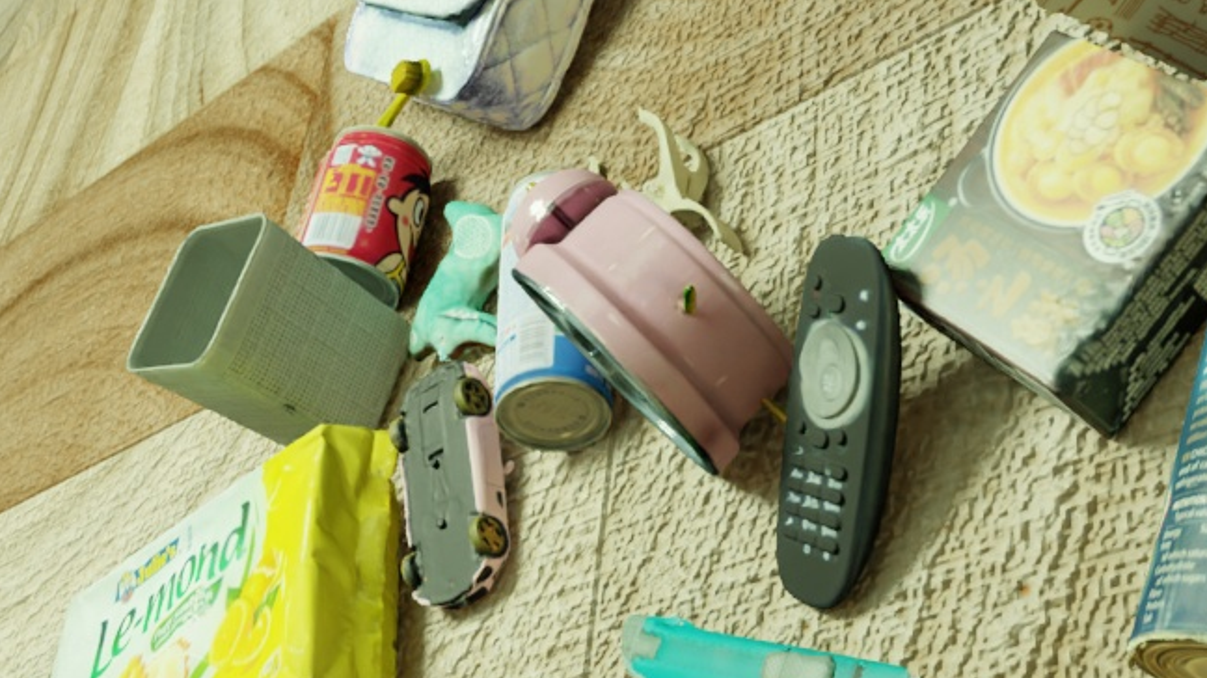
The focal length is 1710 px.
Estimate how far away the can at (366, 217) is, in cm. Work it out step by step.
Endpoints: (398, 135), (353, 279)
True size: about 8.6 cm
Apparent size = sqrt((398 - 353)^2 + (279 - 135)^2) = 151 px
Depth = focal length * true size / apparent size = 1710 * 8.6 / 151 = 97.4 cm
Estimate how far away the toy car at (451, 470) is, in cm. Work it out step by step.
Endpoints: (443, 362), (462, 607)
True size: about 11.5 cm
Apparent size = sqrt((462 - 443)^2 + (607 - 362)^2) = 246 px
Depth = focal length * true size / apparent size = 1710 * 11.5 / 246 = 79.9 cm
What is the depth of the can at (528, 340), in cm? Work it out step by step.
Endpoints: (511, 188), (585, 448)
True size: about 12.7 cm
Apparent size = sqrt((585 - 511)^2 + (448 - 188)^2) = 270 px
Depth = focal length * true size / apparent size = 1710 * 12.7 / 270 = 80.4 cm
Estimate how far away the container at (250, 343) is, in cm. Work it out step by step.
Endpoints: (162, 282), (395, 392)
True size: about 13.8 cm
Apparent size = sqrt((395 - 162)^2 + (392 - 282)^2) = 258 px
Depth = focal length * true size / apparent size = 1710 * 13.8 / 258 = 91.5 cm
